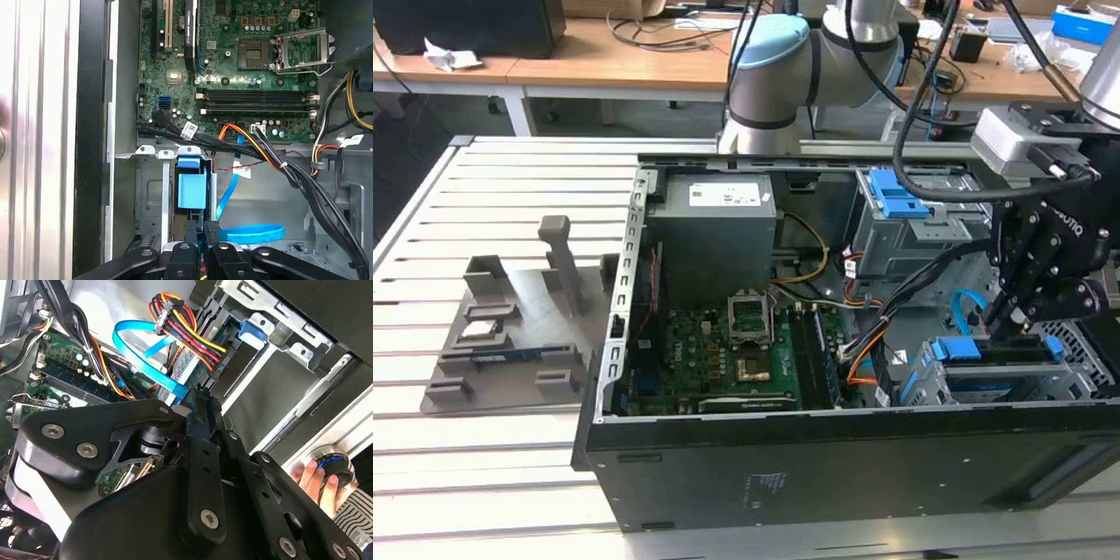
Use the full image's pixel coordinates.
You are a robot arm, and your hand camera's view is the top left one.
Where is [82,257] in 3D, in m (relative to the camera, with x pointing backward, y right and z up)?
(-0.163, -0.073, -0.082)

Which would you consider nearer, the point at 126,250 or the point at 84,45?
the point at 84,45

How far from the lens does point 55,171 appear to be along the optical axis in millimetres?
346

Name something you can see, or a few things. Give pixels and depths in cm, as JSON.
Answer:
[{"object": "disk", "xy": [192, 192], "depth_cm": 17.7}]

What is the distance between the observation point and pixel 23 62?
0.35 metres

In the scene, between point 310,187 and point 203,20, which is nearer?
point 310,187

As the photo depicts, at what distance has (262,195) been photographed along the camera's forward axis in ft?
1.08

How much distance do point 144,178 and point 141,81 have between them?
13.7 cm

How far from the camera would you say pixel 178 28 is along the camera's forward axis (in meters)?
0.32

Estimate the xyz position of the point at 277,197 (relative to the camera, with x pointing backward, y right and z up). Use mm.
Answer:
(-328, 132, -78)

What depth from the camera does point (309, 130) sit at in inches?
12.22

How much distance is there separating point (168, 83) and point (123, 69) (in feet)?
0.26

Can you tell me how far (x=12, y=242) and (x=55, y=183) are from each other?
11.1cm

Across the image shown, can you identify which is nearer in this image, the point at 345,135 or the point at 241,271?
the point at 241,271

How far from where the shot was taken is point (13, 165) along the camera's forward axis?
349 mm

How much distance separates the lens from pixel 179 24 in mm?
314

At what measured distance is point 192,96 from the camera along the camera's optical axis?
319 mm

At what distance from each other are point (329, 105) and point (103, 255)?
31.7 cm
